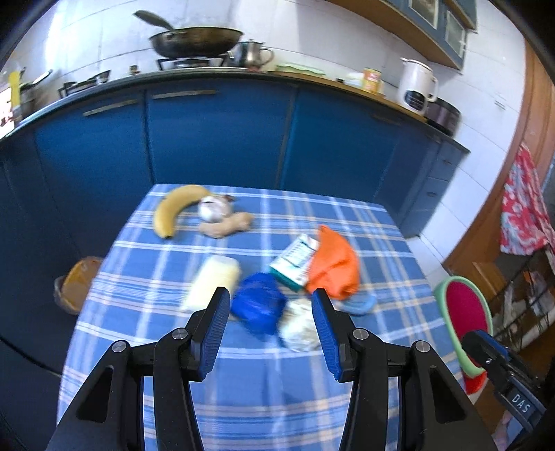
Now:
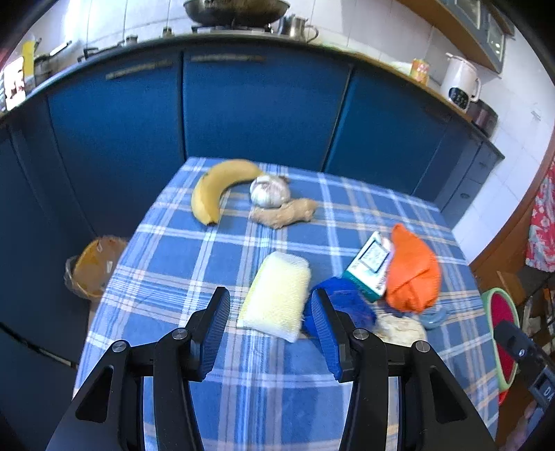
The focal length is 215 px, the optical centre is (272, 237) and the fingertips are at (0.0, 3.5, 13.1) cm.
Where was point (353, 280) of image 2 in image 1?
[276, 274]
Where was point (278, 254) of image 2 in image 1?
[216, 257]
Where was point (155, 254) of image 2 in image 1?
[126, 262]
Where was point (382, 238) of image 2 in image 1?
[310, 239]
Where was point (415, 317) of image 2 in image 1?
[338, 303]
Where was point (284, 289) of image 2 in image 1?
[218, 283]
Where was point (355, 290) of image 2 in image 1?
[273, 281]
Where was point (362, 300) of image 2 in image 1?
[277, 289]
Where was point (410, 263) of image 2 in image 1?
[327, 256]
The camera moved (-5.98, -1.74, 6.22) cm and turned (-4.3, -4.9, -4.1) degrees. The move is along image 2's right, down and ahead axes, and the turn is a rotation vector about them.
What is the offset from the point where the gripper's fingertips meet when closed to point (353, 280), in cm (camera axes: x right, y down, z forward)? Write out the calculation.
Match in image 1: (276, 274)
Lens distortion: too large to triangulate
Depth ≈ 21.7 cm
Right of the camera ≈ 8.7 cm
Down from the camera ≈ 4.7 cm
Offset = (right, down, depth) - fingertips = (8.7, 4.7, 21.7) - (0.0, 3.5, 13.1) = (8.7, 1.2, 8.6) cm
If I closed now, would that point be between the fingertips? no
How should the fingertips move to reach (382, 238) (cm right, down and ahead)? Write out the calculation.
Match in image 1: (310, 239)
Lens distortion: too large to triangulate
Depth ≈ 26.0 cm
Right of the camera ≈ 14.7 cm
Down from the camera ≈ 0.1 cm
Offset = (right, down, depth) - fingertips = (14.7, 0.1, 26.0) - (0.0, 3.5, 13.1) = (14.7, -3.4, 12.9) cm
If I closed now, would that point be between the fingertips? no
